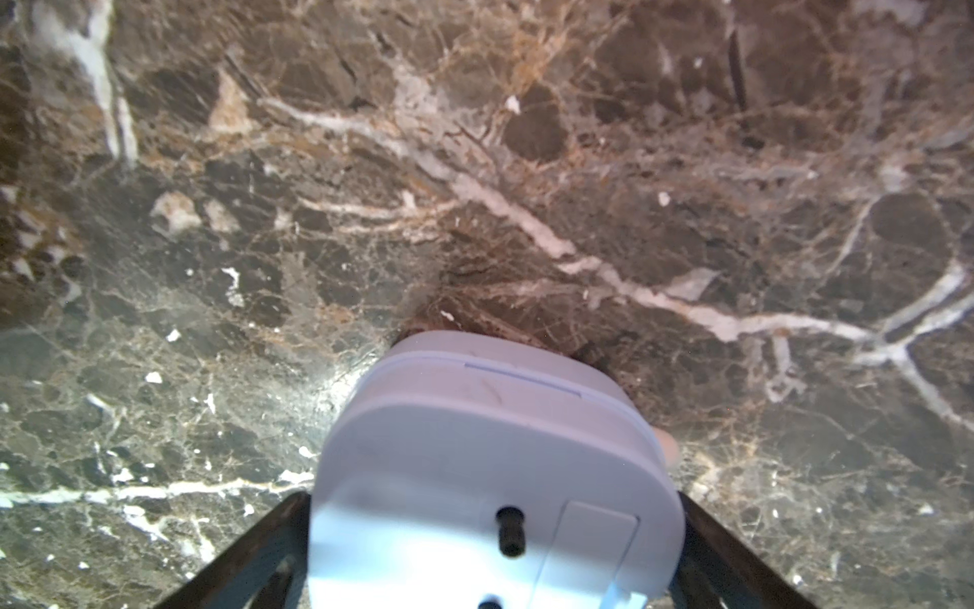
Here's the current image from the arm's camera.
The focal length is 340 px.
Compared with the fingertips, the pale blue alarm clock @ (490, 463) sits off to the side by 0.1 centimetres to the right.
